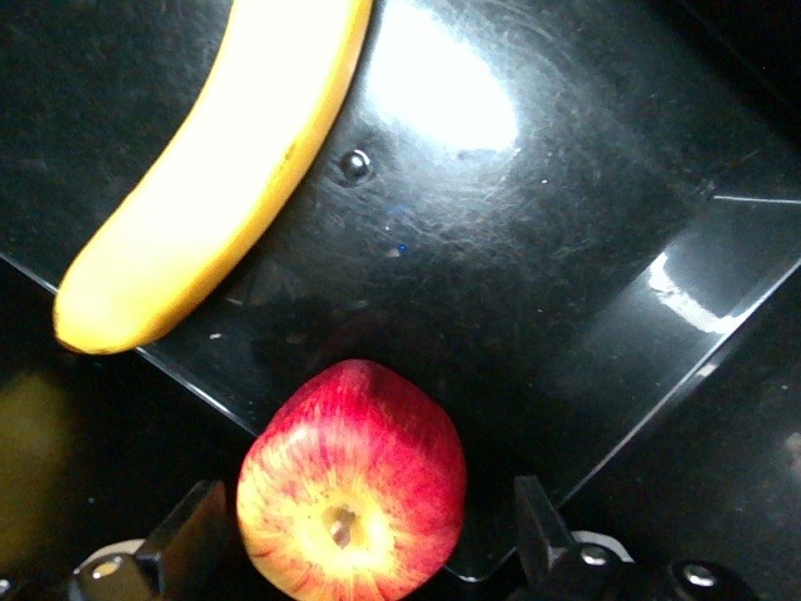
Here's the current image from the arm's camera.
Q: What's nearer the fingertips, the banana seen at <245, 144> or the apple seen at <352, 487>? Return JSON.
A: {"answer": "apple"}
